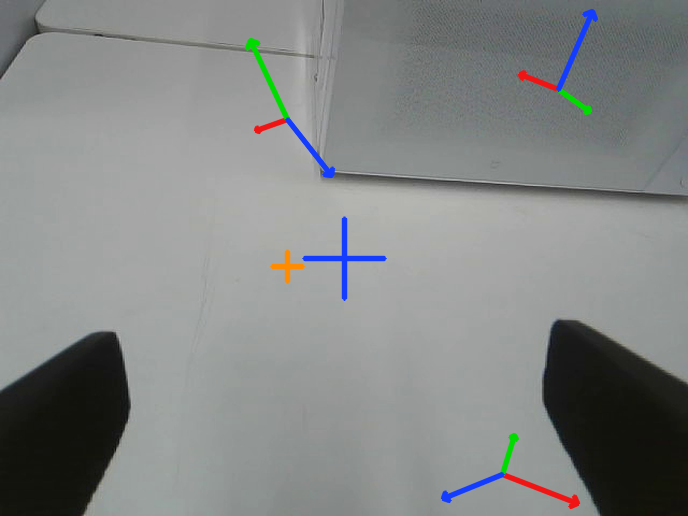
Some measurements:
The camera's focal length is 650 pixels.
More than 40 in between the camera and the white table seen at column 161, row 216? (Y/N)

N

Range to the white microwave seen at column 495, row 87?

17 in

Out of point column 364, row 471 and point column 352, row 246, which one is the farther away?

Point column 352, row 246

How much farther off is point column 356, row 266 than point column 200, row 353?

2 in

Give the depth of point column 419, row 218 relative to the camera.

18 in

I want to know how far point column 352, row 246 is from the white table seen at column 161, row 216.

5 in

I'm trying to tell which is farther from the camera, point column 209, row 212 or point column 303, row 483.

Point column 209, row 212

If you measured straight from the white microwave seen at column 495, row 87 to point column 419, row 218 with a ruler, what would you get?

4 in

